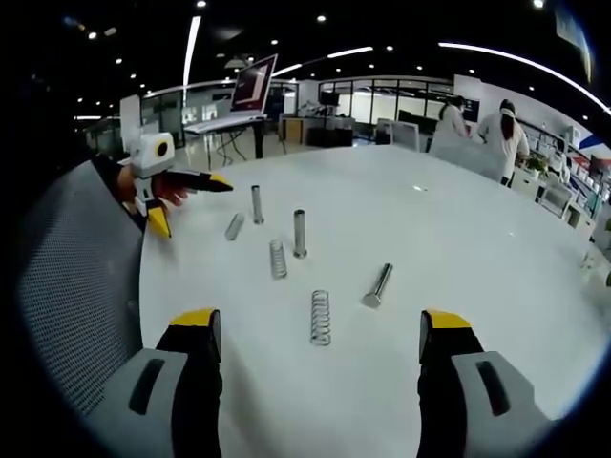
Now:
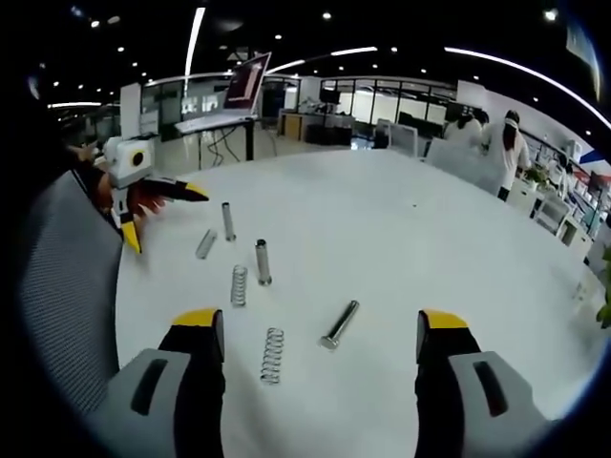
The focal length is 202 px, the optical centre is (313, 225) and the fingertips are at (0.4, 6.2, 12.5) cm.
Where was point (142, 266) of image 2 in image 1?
[167, 254]
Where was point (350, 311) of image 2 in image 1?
[385, 272]
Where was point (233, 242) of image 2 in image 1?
[261, 225]
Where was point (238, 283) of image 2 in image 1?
[276, 257]
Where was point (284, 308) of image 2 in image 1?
[324, 274]
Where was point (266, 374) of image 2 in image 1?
[317, 334]
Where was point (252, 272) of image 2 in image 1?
[287, 246]
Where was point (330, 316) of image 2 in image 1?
[368, 278]
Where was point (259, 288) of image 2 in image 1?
[296, 260]
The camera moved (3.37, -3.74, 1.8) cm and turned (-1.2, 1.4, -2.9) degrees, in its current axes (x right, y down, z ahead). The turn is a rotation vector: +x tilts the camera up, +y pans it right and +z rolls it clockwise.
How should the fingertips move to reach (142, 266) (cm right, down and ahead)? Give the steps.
Match in image 1: (167, 254)
Lens distortion: too large to triangulate
Depth: about 21.2 cm
Right of the camera: about -24.8 cm
Down from the camera: about 6.0 cm
Offset = (right, down, depth) - fingertips = (-24.8, 6.0, 21.2) - (0.4, 6.2, 12.5) = (-25.2, -0.2, 8.7) cm
If I closed now, would that point be between the fingertips? no
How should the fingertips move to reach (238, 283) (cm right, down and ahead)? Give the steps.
Match in image 1: (276, 257)
Lens distortion: too large to triangulate
Depth: about 21.9 cm
Right of the camera: about -8.8 cm
Down from the camera: about 6.8 cm
Offset = (right, down, depth) - fingertips = (-8.8, 6.8, 21.9) - (0.4, 6.2, 12.5) = (-9.2, 0.6, 9.4) cm
If I closed now, would that point be between the fingertips? no
